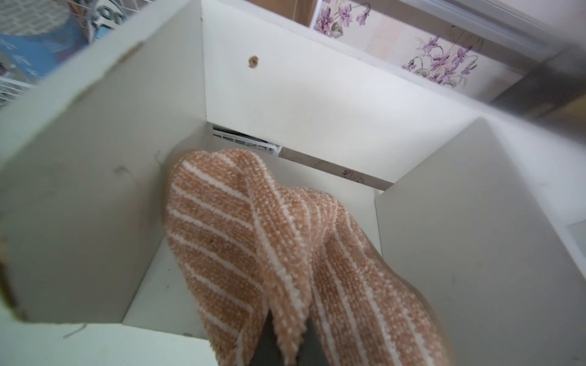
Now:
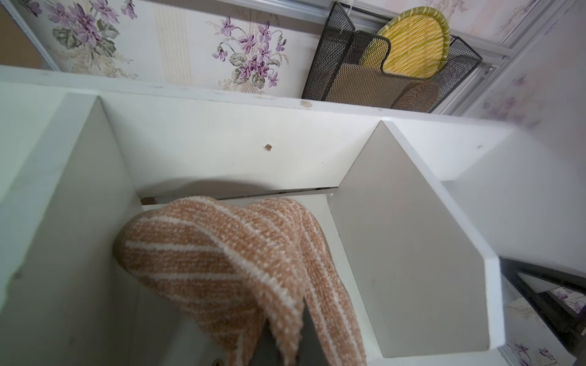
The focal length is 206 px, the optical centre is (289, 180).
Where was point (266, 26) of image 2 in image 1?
[466, 50]
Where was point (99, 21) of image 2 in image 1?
[335, 23]
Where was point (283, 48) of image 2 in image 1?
[469, 72]
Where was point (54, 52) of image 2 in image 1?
hidden
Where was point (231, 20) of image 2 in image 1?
[438, 39]
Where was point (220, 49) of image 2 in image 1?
[411, 62]
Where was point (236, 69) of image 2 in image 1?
hidden
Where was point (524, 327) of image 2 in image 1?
out of view
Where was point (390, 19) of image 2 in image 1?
out of view
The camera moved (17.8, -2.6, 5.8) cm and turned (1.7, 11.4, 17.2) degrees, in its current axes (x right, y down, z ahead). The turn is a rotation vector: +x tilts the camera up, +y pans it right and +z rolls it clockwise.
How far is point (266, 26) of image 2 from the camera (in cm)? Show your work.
In image 1: (466, 50)
Lens distortion: small, but non-square pixels can throw off triangulation
Depth ≈ 31.5 cm
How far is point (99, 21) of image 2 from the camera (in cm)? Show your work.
In image 1: (335, 23)
Lens distortion: small, but non-square pixels can throw off triangulation
Depth ≈ 25.6 cm
